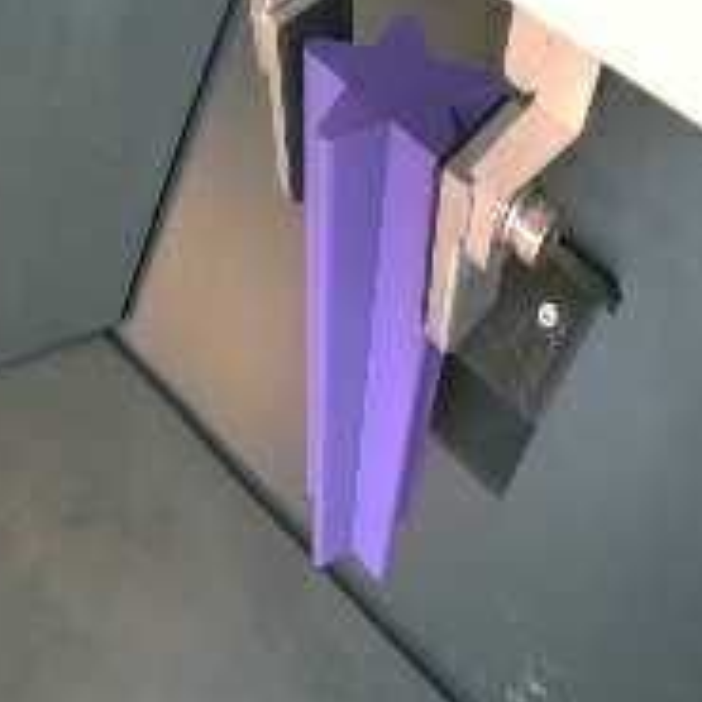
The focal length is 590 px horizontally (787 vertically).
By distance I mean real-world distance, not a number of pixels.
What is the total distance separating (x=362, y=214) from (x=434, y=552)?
28.9 centimetres

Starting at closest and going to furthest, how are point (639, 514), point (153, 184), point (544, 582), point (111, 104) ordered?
point (639, 514) < point (544, 582) < point (111, 104) < point (153, 184)

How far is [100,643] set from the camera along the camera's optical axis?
0.382 meters

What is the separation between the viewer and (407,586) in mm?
396

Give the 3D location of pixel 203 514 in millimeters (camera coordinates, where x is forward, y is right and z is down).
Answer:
(415, -104, 86)

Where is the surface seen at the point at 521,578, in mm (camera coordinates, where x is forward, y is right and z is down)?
(366, 106, 106)

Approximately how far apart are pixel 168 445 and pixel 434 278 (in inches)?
13.84

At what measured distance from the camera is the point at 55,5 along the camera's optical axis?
35.3 cm

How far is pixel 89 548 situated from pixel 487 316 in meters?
0.288

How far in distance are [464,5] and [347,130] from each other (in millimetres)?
253

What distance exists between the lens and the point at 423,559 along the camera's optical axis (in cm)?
38.9

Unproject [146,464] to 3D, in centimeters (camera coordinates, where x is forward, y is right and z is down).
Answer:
(42.5, -14.7, 6.1)

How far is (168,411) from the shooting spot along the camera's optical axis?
439 millimetres

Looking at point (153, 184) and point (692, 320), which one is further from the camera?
point (153, 184)

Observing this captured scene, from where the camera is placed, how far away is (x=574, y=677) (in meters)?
0.361

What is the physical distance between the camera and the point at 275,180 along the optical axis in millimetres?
391

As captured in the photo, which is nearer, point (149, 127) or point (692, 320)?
point (692, 320)

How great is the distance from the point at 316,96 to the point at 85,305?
0.361 m

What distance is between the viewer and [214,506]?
417 mm

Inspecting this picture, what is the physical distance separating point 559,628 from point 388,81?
31.4 centimetres

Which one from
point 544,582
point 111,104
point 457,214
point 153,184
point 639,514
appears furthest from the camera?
point 153,184

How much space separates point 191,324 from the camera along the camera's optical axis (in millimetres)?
432

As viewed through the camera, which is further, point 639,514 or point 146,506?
point 146,506
